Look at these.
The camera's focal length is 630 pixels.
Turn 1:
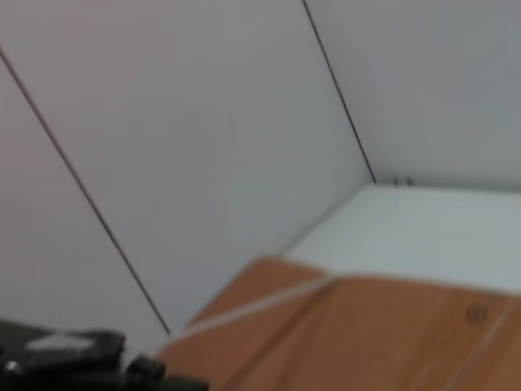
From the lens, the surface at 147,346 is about 852 mm away.
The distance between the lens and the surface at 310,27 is 923 mm.
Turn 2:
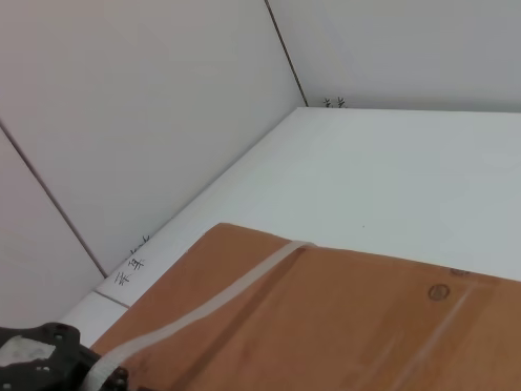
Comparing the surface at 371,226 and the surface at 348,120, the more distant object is the surface at 348,120.
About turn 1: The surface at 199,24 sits 838 mm from the camera.
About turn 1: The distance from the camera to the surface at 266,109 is 900 mm.
